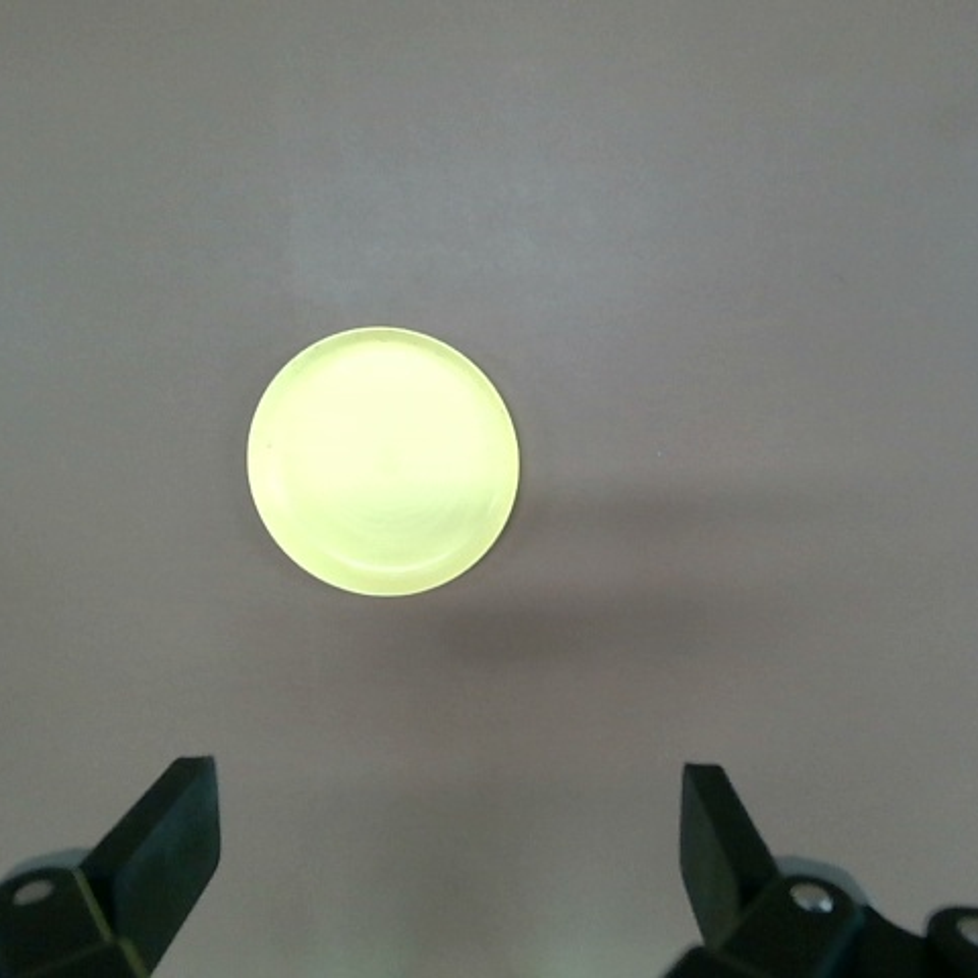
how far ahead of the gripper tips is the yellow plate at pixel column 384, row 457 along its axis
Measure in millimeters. 398 mm
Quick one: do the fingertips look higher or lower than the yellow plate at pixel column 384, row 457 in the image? lower
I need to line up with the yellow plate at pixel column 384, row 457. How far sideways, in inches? left by 2.9 in
